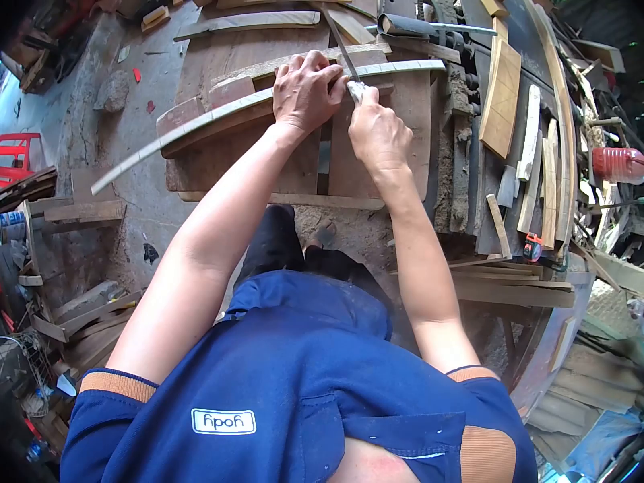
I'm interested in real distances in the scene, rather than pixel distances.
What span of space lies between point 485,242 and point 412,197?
1.105 feet

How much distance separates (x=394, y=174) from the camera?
0.278 m

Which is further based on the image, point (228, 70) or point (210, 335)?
point (228, 70)

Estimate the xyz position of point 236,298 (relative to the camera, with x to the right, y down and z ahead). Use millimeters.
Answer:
(-144, 95, 390)

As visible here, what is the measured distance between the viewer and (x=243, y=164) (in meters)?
0.260

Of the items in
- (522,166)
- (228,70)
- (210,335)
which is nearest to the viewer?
(210,335)

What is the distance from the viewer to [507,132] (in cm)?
40.8

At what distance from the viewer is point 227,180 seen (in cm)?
24.7

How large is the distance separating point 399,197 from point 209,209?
0.680 ft

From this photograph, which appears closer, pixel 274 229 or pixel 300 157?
pixel 300 157

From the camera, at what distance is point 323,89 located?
0.928 feet

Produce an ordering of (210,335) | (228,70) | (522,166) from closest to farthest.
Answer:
(210,335) → (228,70) → (522,166)

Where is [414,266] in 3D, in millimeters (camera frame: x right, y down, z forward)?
(110, 30, 282)

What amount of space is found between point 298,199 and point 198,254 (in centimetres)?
22.2

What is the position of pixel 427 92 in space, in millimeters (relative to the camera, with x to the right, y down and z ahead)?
(189, -272, 362)

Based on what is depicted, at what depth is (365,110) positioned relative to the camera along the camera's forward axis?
0.929 ft

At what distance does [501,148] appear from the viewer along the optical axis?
0.410 metres

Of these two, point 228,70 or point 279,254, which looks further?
point 279,254

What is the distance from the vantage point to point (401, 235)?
289 mm

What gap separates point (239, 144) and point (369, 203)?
24.0 cm

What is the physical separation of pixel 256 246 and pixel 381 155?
1.323 feet

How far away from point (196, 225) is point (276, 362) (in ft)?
0.465

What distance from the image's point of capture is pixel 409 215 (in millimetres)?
278
